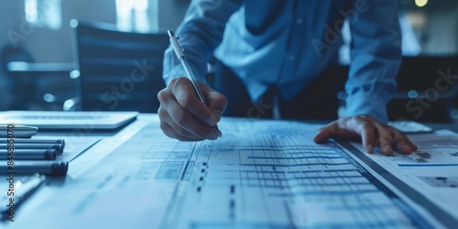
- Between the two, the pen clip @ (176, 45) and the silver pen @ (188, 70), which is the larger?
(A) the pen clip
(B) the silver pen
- (B)
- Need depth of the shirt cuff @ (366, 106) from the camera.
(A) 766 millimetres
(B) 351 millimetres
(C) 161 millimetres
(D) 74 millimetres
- (A)
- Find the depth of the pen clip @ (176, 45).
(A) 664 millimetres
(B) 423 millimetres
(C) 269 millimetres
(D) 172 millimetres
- (A)
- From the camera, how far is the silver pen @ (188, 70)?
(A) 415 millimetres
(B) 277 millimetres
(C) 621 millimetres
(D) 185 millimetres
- (C)
